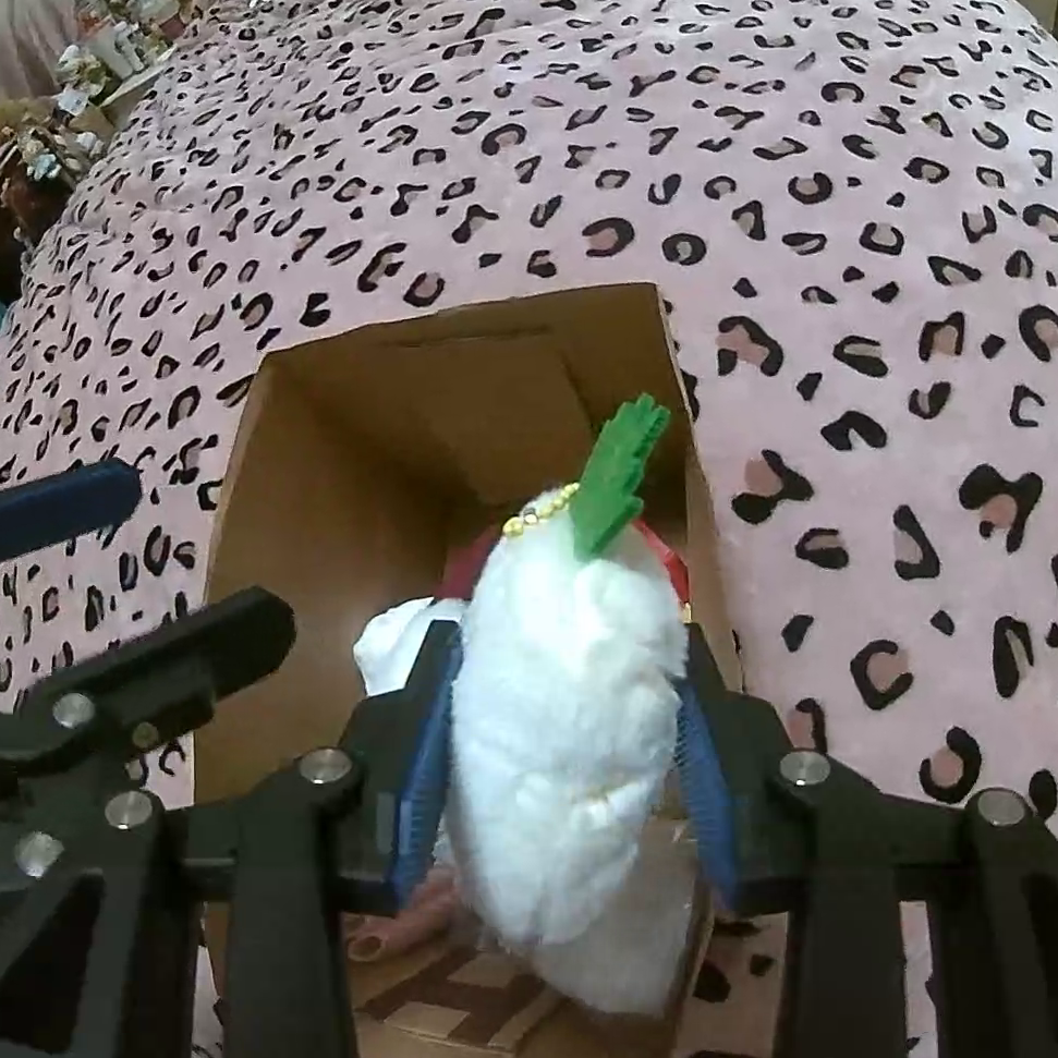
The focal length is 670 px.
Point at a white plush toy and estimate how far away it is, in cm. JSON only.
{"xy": [566, 704], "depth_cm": 9.2}
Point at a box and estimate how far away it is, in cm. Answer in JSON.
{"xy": [385, 442], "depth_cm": 27.1}
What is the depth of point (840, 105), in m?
0.424
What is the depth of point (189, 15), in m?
1.274
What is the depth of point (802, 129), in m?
0.421
